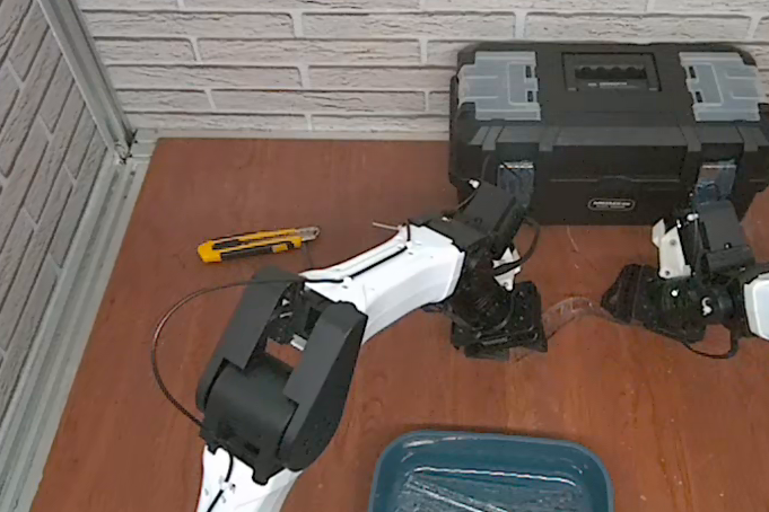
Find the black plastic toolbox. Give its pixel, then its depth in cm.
(665, 134), 100.7 cm
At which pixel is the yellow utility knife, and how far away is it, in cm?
(242, 241), 109.8 cm
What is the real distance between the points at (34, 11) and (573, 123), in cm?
69.6
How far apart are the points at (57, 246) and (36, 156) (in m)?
0.13
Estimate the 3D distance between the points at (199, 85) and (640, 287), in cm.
70.5
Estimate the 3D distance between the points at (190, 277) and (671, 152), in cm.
64.2
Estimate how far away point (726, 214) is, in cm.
83.1
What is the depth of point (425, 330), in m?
1.02
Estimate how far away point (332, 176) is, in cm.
118.6
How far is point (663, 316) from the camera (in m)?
0.91
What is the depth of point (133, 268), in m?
1.09
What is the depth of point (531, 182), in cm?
103.1
